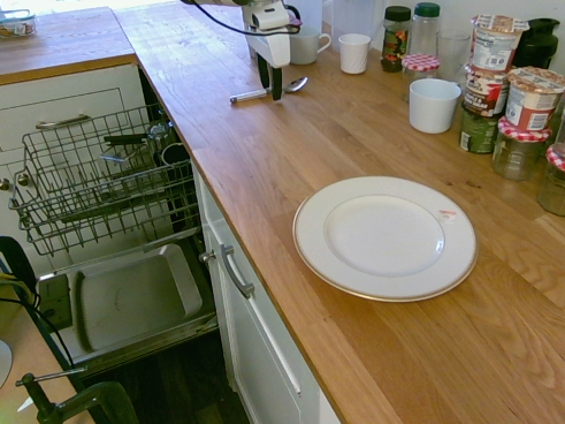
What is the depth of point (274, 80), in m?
0.96
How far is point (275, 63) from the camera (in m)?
0.90
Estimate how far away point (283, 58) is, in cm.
89.6
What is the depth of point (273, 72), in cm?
94.5
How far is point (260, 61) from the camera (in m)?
1.03
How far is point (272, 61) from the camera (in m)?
0.89
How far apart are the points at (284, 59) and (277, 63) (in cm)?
1.7
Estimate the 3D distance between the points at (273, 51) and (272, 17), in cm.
6.4
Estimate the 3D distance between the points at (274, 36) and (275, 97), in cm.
15.7
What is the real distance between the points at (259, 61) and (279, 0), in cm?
16.8
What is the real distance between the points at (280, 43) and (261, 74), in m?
0.18
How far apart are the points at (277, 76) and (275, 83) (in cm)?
1.7
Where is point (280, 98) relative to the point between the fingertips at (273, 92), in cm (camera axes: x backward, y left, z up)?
3.9, -1.9, -1.9
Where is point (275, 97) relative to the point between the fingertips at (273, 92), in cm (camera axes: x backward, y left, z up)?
4.6, -0.9, -1.7
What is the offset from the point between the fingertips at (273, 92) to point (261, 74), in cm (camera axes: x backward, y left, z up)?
-1.0, 2.8, 4.5
